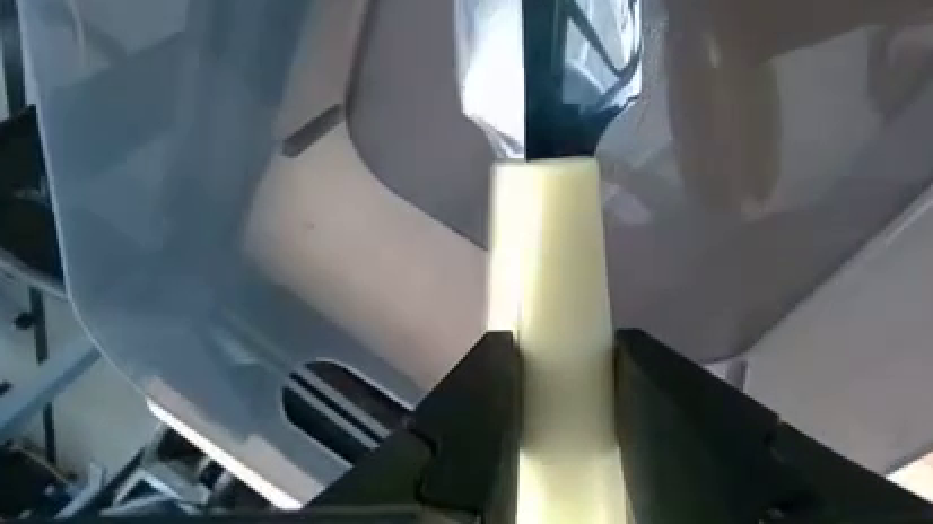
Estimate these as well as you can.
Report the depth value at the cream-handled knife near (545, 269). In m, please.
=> 0.098 metres.
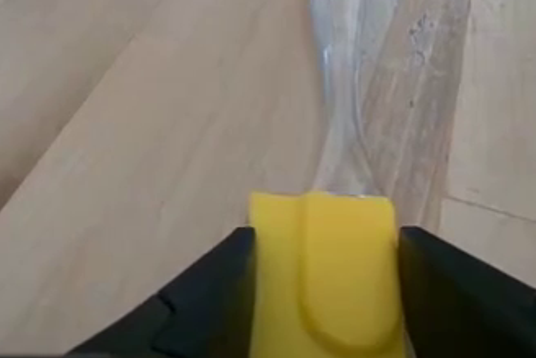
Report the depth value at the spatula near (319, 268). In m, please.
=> 0.101 metres.
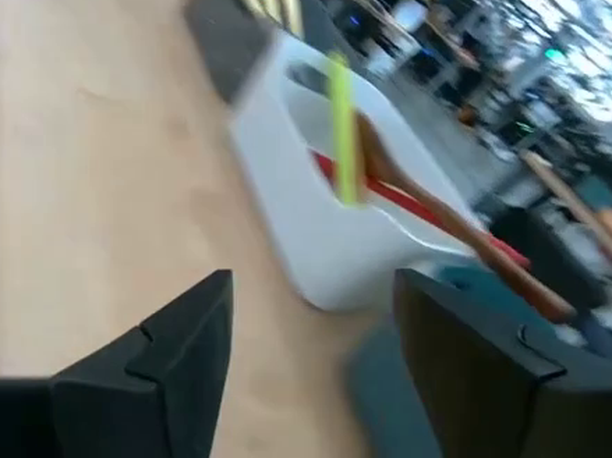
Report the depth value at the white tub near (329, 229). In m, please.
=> 0.262 metres.
